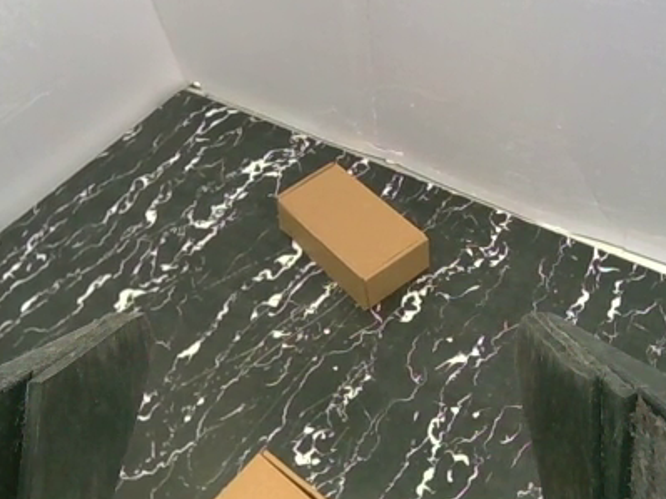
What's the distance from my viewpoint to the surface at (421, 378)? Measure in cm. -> 67.9 centimeters
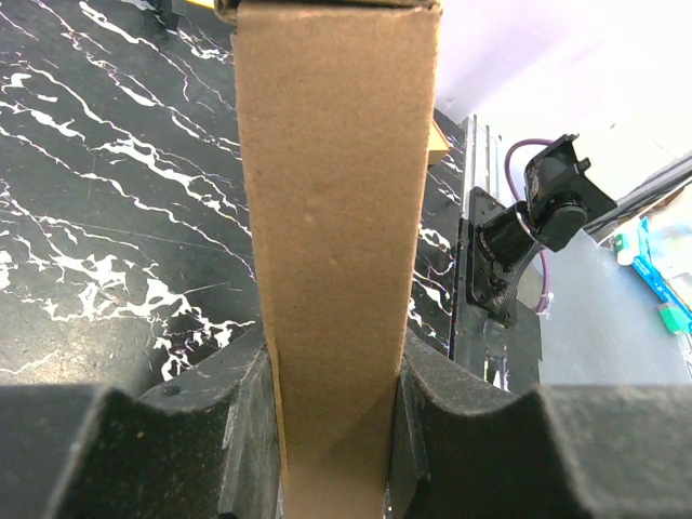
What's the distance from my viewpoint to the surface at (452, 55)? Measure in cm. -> 63.1 centimeters
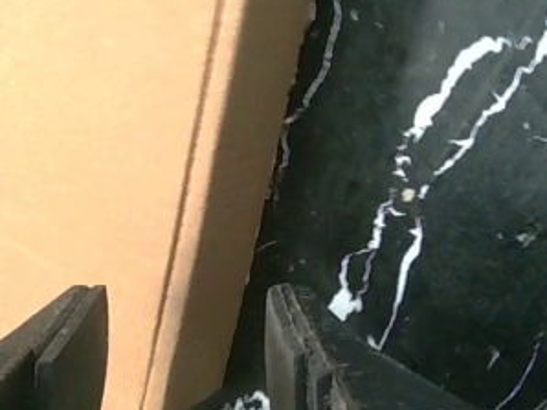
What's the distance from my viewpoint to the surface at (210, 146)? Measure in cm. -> 16.0 centimeters
